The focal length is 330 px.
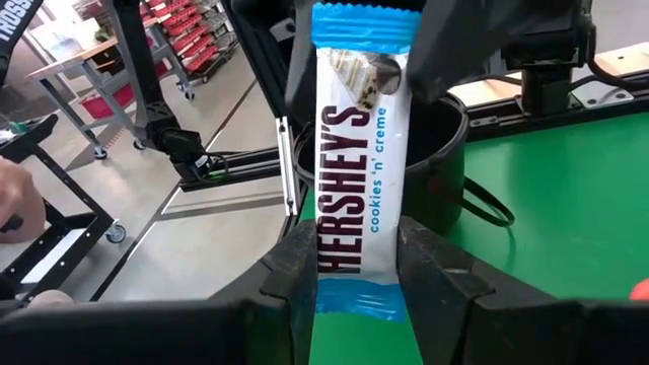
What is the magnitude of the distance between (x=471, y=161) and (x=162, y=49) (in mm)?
4218

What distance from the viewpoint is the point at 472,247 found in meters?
0.344

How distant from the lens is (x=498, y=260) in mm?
324

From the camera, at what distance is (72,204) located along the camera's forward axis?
2427 millimetres

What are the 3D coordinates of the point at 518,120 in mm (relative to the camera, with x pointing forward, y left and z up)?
(452, -270, 84)

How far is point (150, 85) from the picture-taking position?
544mm

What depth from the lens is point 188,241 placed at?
1.952 metres

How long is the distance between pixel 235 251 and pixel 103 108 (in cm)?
268.6

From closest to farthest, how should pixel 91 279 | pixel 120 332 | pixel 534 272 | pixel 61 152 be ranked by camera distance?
1. pixel 120 332
2. pixel 534 272
3. pixel 91 279
4. pixel 61 152

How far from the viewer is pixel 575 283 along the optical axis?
28.3 cm

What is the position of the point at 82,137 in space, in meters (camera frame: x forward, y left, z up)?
(3.827, 2.812, 0.512)

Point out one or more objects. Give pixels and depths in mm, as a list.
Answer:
- white-and-blue candy bar (354, 142): 94 mm

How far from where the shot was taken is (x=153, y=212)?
2367 millimetres

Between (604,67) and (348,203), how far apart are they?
24.21 inches

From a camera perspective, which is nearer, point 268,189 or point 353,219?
point 353,219

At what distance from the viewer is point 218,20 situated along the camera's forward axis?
4733 millimetres

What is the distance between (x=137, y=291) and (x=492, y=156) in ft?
6.289

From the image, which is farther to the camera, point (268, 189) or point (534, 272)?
point (268, 189)
